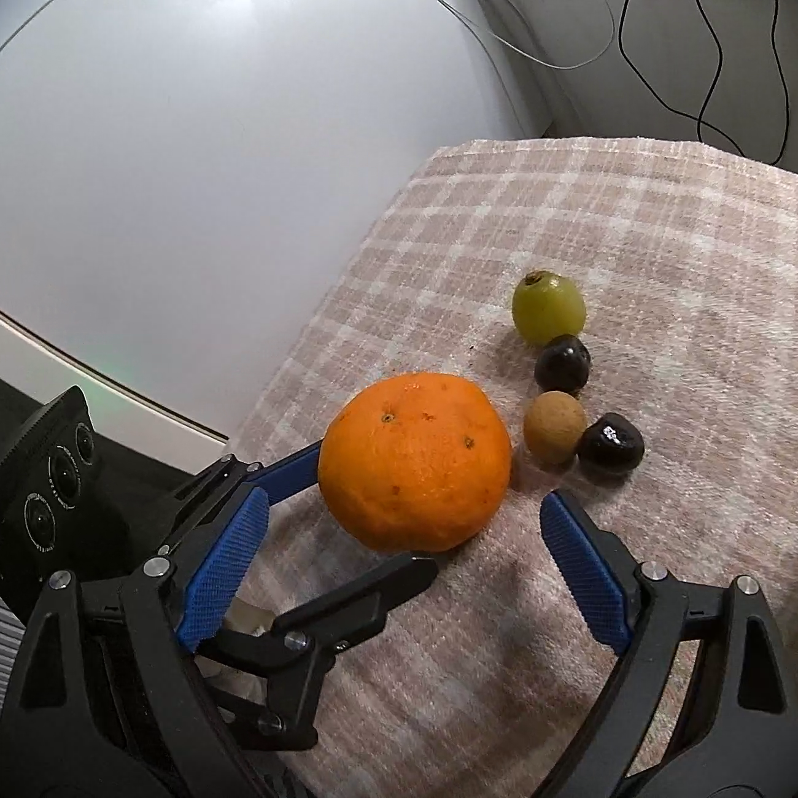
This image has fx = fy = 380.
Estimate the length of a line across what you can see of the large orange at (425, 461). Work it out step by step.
Real span: about 6.9 cm
Opposite edges: (319, 460), (510, 463)
Span in pixels = sqrt((510 - 319)^2 + (463 - 460)^2) = 191 px
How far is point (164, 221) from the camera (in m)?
0.220
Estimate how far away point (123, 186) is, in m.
0.188
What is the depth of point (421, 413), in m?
0.128
